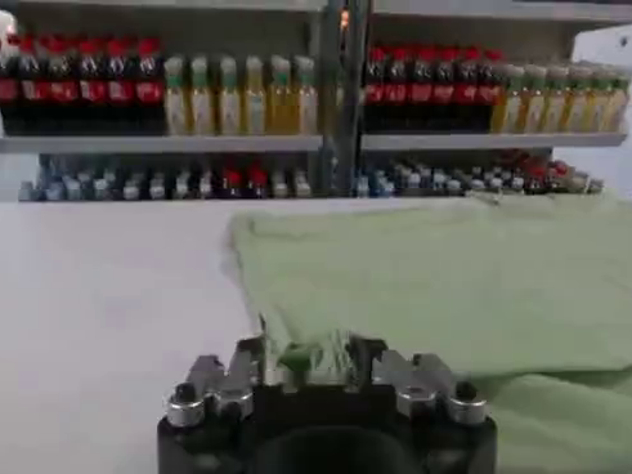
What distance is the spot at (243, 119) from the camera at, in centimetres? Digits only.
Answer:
117.7
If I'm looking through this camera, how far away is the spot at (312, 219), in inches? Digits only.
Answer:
18.6
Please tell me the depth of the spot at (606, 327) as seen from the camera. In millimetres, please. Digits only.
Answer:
322
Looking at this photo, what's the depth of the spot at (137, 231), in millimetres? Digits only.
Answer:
430
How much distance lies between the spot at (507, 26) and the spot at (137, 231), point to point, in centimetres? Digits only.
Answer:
157.2
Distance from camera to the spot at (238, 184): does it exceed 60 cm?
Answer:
yes
